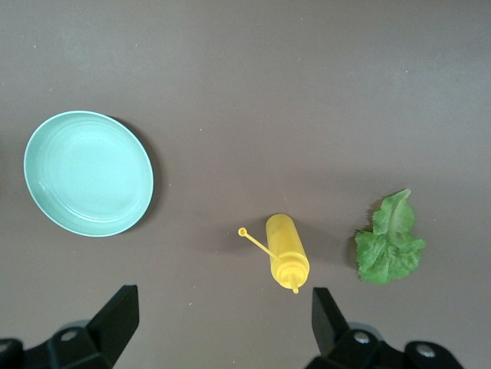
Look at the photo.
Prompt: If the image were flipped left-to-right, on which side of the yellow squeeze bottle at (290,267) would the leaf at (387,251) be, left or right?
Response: left

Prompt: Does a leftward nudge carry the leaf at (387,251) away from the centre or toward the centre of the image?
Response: toward the centre

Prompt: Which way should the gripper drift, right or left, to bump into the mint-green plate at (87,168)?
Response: left

